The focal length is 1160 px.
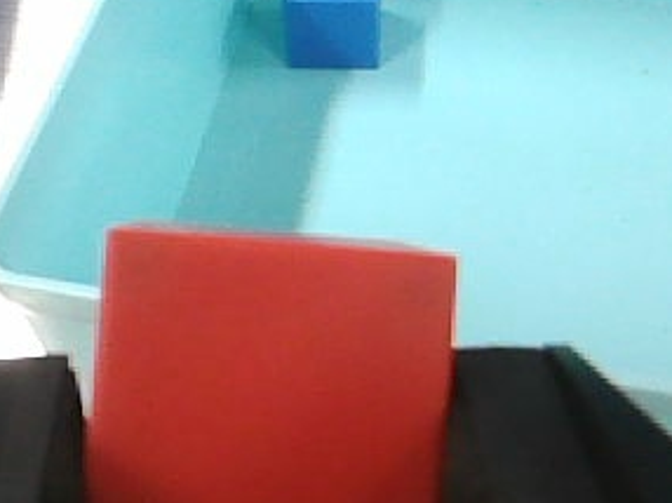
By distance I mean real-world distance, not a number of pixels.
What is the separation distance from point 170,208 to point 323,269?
11.59 inches

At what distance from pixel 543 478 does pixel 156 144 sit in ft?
0.97

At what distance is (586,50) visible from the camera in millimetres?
436

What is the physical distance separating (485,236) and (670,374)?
0.07m

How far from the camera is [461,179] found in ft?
1.33

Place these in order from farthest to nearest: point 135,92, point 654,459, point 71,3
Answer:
point 71,3 → point 135,92 → point 654,459

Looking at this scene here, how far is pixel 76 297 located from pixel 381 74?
0.20 metres

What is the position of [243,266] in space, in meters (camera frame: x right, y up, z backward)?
(-0.008, -0.001, -0.106)

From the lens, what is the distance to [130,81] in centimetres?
34.6

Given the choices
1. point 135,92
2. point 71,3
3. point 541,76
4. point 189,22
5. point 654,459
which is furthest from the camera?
point 71,3

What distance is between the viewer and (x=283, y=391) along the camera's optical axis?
0.351ft

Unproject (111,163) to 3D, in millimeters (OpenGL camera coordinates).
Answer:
(-66, 26, -340)

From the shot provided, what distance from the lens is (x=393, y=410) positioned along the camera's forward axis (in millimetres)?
109

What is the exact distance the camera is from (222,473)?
0.11 meters

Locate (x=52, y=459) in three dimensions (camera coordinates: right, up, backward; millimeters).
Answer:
(-23, -17, -96)

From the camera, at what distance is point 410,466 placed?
0.360 feet

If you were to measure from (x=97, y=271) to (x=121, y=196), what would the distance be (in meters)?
0.04

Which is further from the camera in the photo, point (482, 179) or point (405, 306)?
point (482, 179)

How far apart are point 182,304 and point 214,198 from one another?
0.985 feet

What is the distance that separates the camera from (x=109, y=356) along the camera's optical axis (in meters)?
0.11

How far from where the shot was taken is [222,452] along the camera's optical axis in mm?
107

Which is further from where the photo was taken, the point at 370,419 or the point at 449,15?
the point at 449,15

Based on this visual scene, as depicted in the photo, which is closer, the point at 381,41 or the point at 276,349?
the point at 276,349
